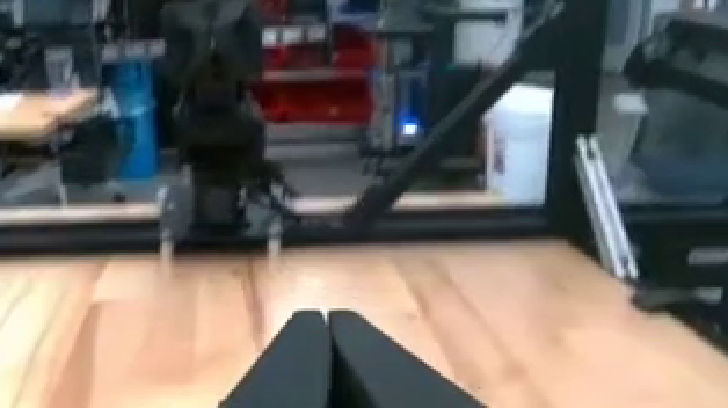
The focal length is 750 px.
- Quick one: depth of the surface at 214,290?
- 66.2 cm.
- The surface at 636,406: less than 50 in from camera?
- Yes.
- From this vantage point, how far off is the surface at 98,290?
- 64.7 cm.
